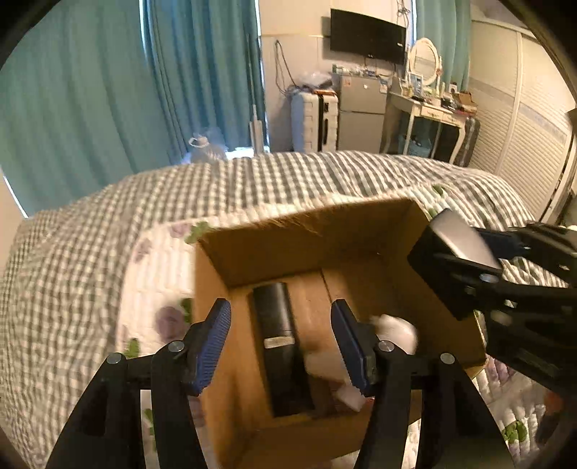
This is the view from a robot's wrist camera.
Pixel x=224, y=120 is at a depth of 172.5 centimeters.
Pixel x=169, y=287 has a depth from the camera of 25.3 centimeters.
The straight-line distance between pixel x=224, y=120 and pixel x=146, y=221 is 181.4 centimeters.
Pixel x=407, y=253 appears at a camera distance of 22.6 centimeters.
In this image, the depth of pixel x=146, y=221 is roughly 31.0 centimeters.
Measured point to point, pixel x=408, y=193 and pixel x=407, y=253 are 16.5 centimeters apart.
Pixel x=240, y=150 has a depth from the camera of 199.7 centimeters.
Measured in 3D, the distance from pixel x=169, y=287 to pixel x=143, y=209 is 16.5 centimeters.
